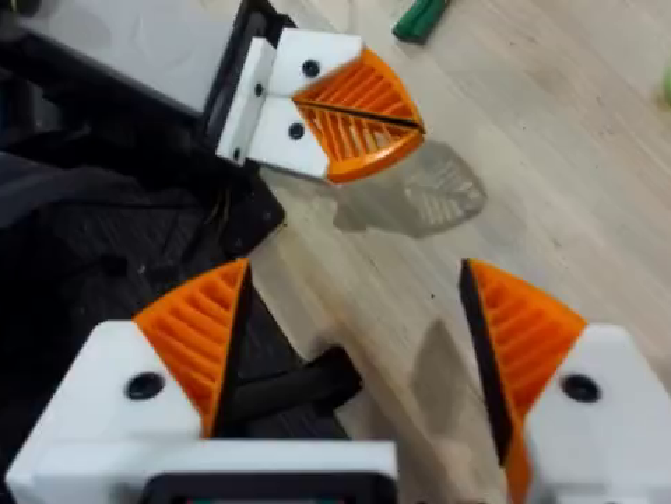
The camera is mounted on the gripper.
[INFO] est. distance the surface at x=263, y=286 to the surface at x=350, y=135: 9.9 inches.
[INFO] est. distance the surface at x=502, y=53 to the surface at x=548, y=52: 1.5 inches.
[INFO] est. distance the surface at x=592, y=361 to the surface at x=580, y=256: 11.7 inches.
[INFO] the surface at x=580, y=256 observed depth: 15.3 inches.
